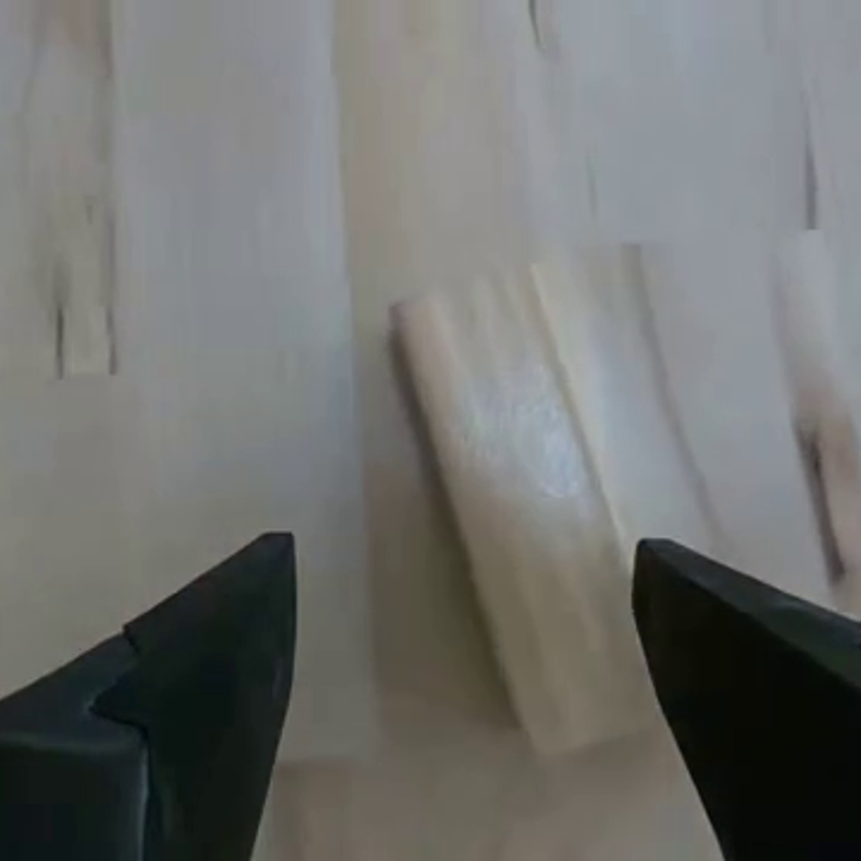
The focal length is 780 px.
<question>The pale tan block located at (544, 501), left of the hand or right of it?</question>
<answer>Right.</answer>
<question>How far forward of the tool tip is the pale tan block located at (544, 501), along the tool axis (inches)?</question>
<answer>Roughly 1.1 inches.</answer>
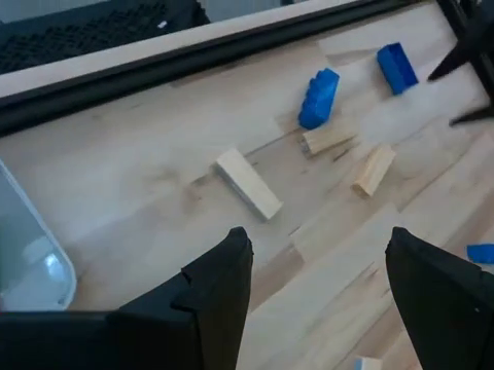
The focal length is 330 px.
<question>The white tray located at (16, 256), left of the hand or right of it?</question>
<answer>Left.</answer>
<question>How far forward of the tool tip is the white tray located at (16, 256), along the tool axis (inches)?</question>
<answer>Roughly 4.2 inches.</answer>
